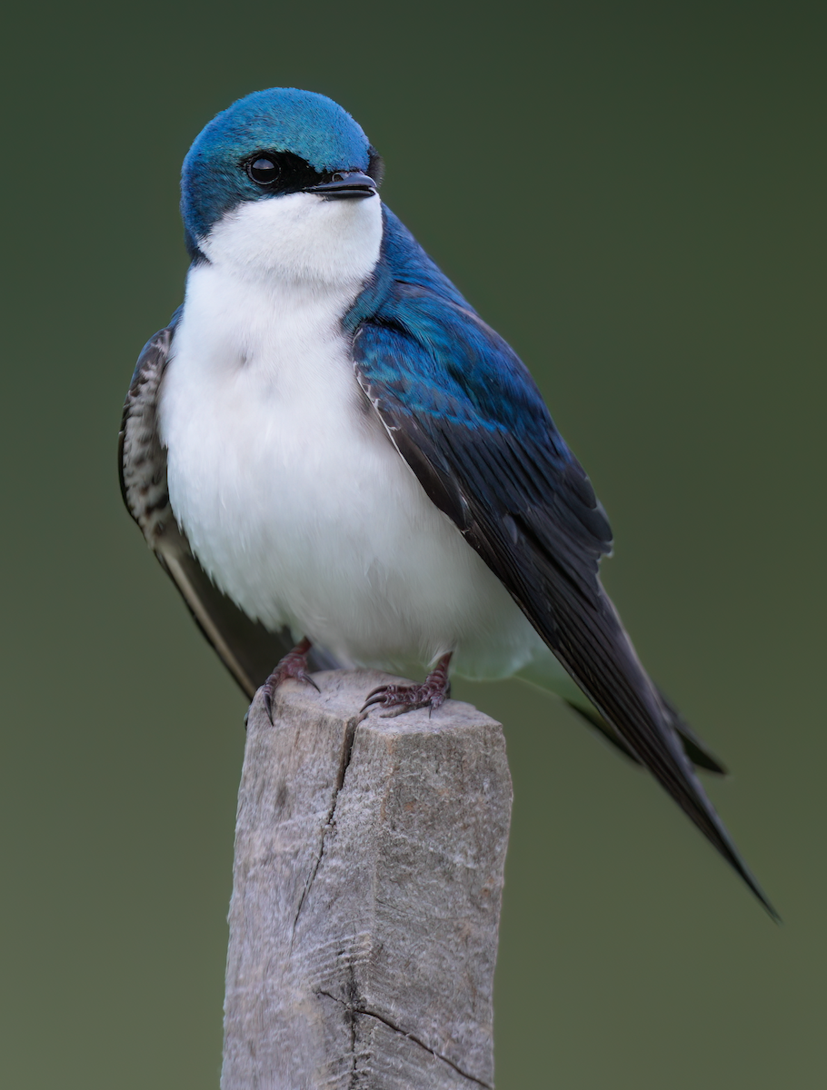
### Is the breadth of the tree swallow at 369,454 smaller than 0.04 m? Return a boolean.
false

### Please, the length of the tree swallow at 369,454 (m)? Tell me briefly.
It's 0.130 m long.

